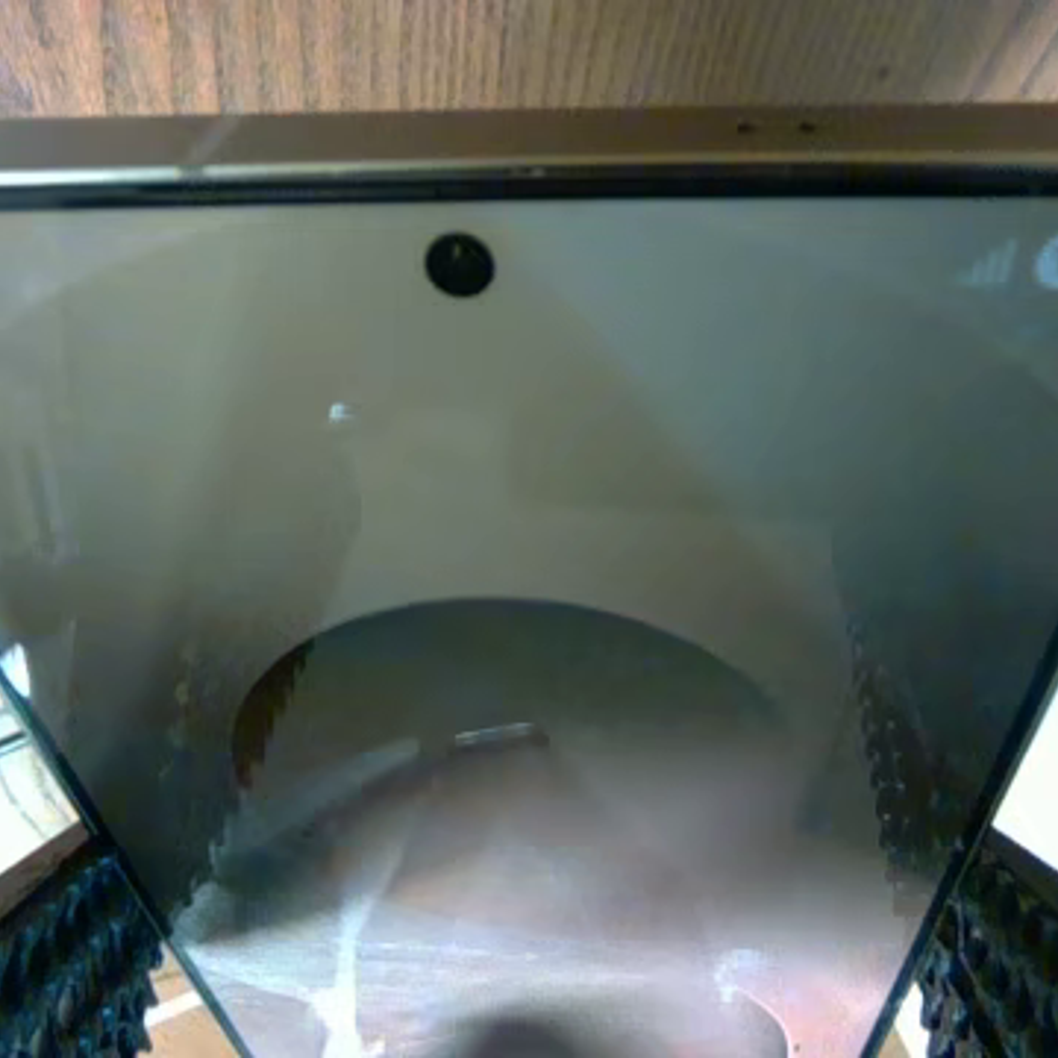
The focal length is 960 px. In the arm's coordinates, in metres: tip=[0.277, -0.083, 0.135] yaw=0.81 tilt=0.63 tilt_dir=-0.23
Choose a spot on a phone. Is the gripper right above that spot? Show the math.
Phone: at (521, 471)
Where the gripper would land: (546, 868)
Offset right in the picture ≈ 0.003 m
Offset up in the picture ≈ 0.051 m
Picture right, in the arm's axes = (cos(yaw), sin(yaw)) = (cos(0.81), sin(0.81)) = (0.689, 0.724)
Picture up, in the arm's axes = (-sin(yaw), cos(yaw)) = (-0.724, 0.689)
Move = offset right × picture right + offset up × picture up = 0.003 × (0.689, 0.724) + 0.051 × (-0.724, 0.689) = (-0.035, 0.037) m
New position = tip + move = (0.277, -0.083) + (-0.035, 0.037) = (0.242, -0.046) m
Distance to move = √((-0.035)² + 0.037²) = 0.051 m
Lined up (within 0.02 m)? 0.051 ≥ 0.02, so no
